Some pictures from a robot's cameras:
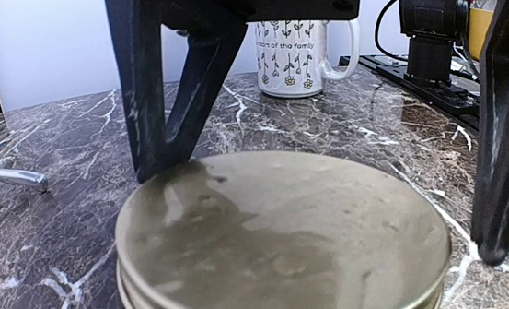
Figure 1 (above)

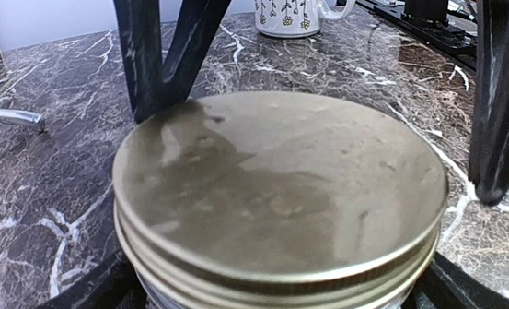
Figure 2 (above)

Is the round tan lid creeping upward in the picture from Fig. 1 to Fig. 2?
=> yes
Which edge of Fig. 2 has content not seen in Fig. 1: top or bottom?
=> bottom
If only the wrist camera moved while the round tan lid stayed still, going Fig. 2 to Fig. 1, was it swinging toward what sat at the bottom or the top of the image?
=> the top
